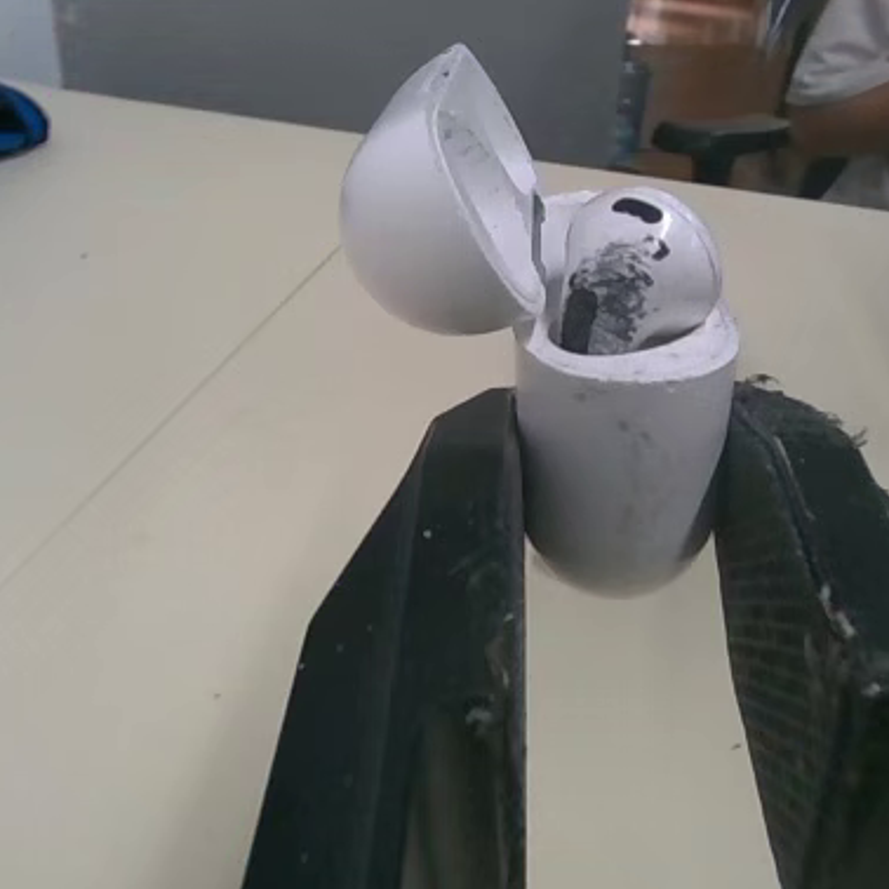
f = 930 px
For the log: distance between the earbud at (643, 278) and the lid at (438, 184)?
=> 0.8 inches
Give your best guess for how wide the earbud at (643, 278) is.
=> 0.5 inches
How far is the earbud at (643, 278) from where the picture was taken?
=> 3.1 inches
